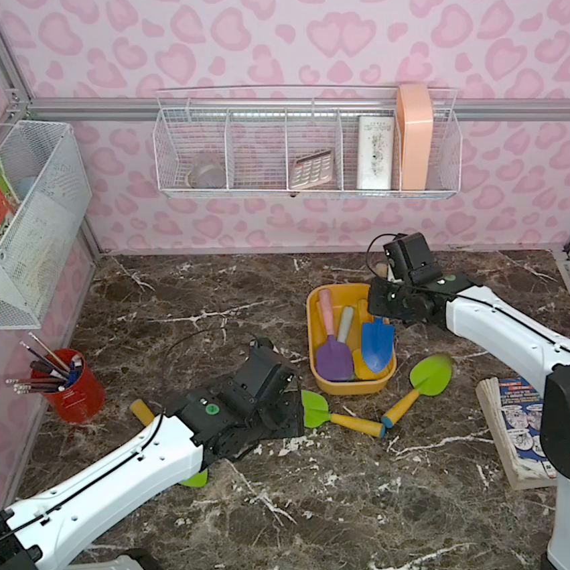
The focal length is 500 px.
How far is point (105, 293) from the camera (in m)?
1.157
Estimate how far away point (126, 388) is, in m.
1.002
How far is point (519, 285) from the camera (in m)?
1.164
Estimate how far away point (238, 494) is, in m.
0.865
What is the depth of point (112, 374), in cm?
102.3
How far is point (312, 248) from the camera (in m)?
1.257
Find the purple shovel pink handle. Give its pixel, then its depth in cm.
(335, 361), 101.6 cm
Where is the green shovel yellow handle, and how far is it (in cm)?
(430, 375), 101.3 cm
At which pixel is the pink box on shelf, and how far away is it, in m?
(416, 113), 0.828 m
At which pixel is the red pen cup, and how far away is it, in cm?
(76, 392), 88.5 cm
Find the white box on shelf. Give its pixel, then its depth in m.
(375, 134), 0.936 m
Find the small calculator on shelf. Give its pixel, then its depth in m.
(315, 168), 0.960 m
